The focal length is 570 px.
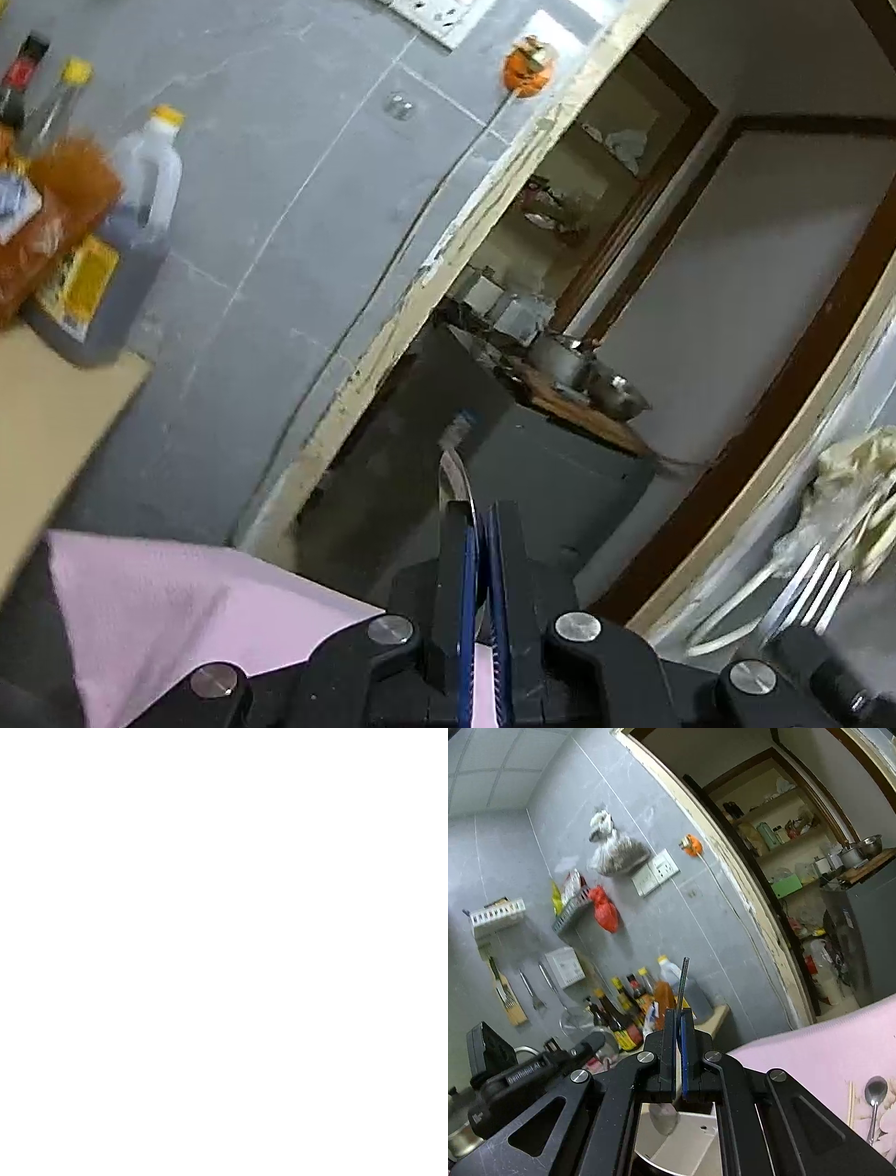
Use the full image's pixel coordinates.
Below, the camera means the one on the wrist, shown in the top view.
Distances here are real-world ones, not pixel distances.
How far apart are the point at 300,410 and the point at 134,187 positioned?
12.35 inches

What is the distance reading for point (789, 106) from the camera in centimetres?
150.0

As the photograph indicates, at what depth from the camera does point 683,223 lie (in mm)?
1799

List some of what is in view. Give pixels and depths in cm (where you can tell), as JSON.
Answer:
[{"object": "pink cloth", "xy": [157, 608], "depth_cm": 30.8}, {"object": "doorway", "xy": [790, 250], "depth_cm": 129.0}, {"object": "thin metal utensil", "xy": [448, 476]}, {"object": "fork", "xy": [818, 584]}]

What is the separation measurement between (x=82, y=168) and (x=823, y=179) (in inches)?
65.38

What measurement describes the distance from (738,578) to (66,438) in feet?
3.475

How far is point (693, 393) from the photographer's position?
4.508 ft

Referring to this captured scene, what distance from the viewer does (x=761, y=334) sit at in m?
1.256

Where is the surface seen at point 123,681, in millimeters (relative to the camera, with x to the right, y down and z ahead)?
(-213, 202, 277)

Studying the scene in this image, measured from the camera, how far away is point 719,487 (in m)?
0.959

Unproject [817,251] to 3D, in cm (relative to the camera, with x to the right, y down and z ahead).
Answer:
(93.5, -29.2, 120.0)

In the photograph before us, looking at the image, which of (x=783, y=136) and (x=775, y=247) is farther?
(x=783, y=136)

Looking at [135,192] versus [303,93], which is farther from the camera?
[303,93]

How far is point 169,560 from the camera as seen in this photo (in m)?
0.339

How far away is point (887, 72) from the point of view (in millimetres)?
1043

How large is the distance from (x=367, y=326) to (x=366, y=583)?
817 mm

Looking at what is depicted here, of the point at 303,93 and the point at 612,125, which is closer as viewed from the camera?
the point at 303,93

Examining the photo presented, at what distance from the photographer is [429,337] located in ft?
5.142
